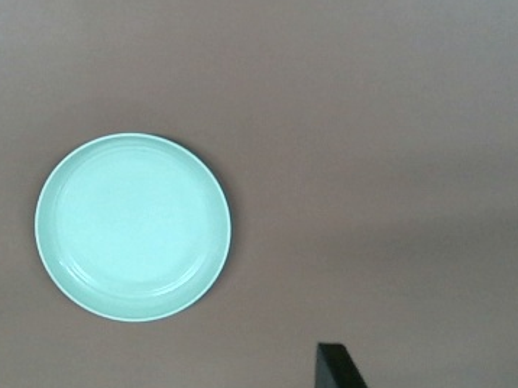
The blue plate seen at [133, 220] is approximately 19.7 cm in width.
The depth of the blue plate seen at [133, 220] is 58.8 cm.
